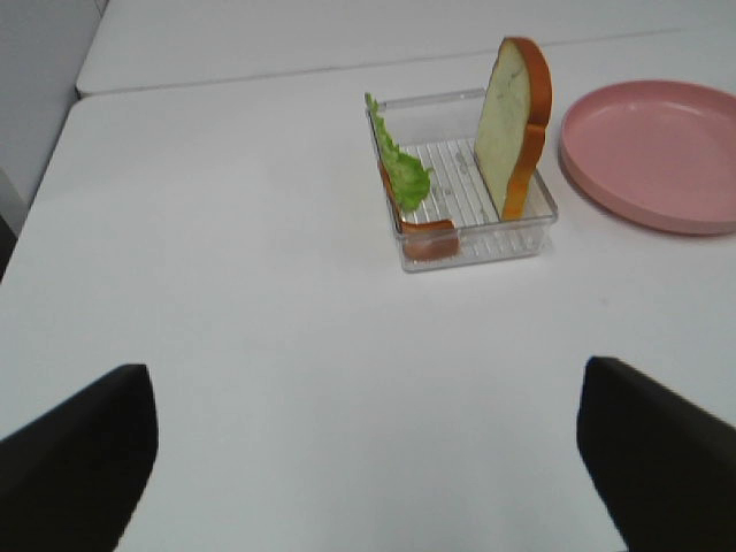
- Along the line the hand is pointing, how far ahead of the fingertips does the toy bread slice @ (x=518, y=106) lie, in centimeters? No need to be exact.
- Estimated 37 cm.
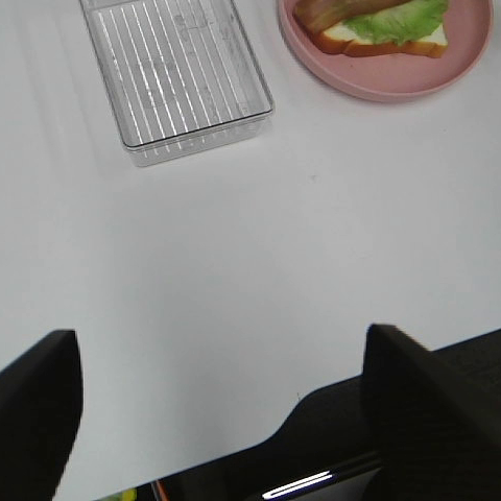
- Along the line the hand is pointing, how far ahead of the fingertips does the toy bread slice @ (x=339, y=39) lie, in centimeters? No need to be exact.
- Estimated 42 cm.
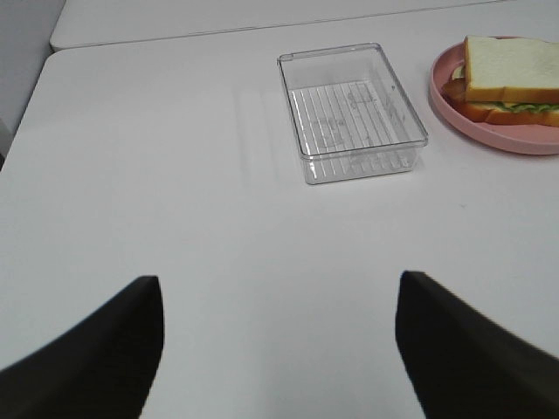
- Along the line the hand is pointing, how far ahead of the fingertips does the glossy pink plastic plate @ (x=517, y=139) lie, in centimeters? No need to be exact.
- Estimated 35 cm.
